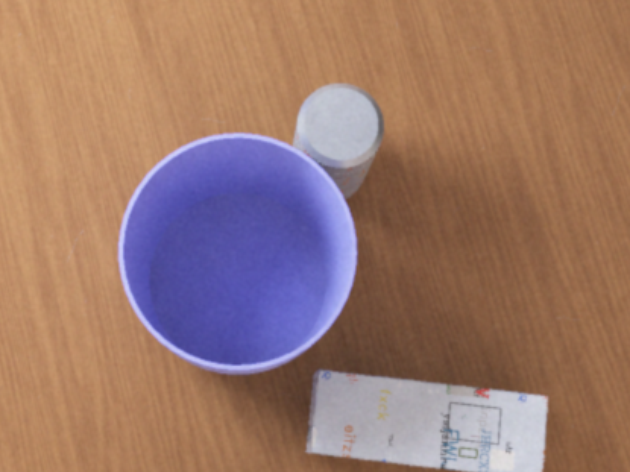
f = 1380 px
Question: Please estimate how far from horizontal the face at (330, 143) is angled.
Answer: 0°.

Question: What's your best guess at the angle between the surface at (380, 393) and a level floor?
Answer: 0°.

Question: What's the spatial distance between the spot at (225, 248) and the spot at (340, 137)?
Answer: 0.156 meters.

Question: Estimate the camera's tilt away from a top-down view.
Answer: 9°.

